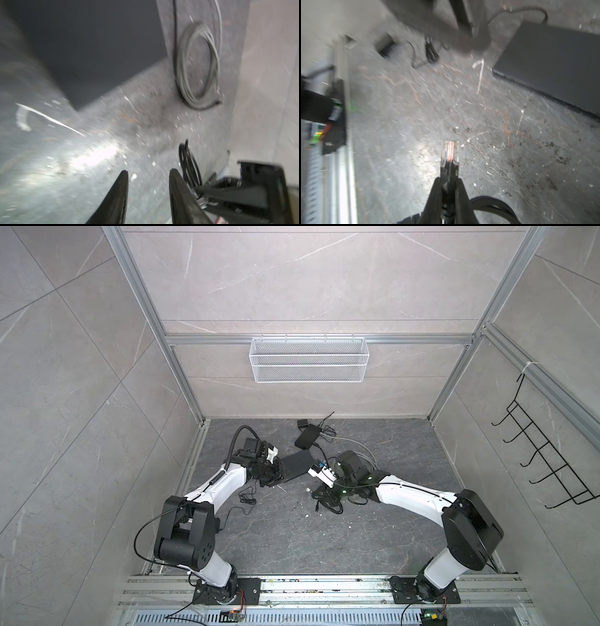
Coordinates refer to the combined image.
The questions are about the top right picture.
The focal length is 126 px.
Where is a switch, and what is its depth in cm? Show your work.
Position in the image: (569, 68)
Edges: (557, 99), (587, 32)
Apparent span = √((587 − 557)² + (99 − 32)²) = 73 px
Real span ≈ 10.3 cm
Distance = focal length × real span / apparent span = 126 × 10.3 / 73 = 17.8 cm
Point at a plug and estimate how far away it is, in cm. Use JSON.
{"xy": [450, 152], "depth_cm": 8.7}
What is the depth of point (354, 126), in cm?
30.1
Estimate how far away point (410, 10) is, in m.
0.076
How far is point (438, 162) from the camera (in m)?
0.211
